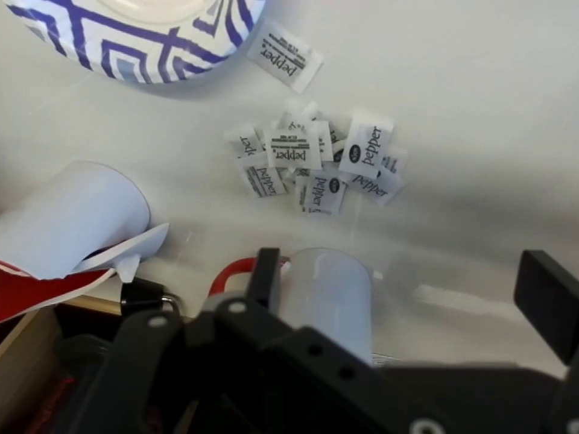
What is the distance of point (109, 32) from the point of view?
245 millimetres

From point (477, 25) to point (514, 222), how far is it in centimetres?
13.2

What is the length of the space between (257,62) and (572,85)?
0.17 m

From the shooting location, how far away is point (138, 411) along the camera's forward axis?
81 mm

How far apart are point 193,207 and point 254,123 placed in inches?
3.59

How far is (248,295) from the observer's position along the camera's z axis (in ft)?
0.41

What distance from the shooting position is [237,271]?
356mm

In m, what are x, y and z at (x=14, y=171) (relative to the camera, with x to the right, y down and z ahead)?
(-0.211, -0.035, 0.354)

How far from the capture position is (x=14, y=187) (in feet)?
1.20

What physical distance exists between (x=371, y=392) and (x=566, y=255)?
0.28 metres

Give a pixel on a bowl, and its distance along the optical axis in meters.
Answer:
(136, 45), 0.243 meters

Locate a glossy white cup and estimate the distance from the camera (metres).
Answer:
(64, 211), 0.287 metres

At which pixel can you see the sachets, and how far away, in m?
(295,149), 0.281 m

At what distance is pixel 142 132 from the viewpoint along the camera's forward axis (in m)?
0.30

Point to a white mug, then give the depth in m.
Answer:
[329,295], 0.292 m

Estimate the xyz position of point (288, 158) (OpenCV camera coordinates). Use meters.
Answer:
(0.000, -0.038, 0.286)

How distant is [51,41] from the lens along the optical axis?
237 millimetres

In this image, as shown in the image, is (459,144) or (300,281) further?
(300,281)

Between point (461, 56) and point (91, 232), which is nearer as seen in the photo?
point (461, 56)

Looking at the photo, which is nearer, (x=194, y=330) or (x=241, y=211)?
(x=194, y=330)

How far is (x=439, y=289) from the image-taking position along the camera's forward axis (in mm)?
338
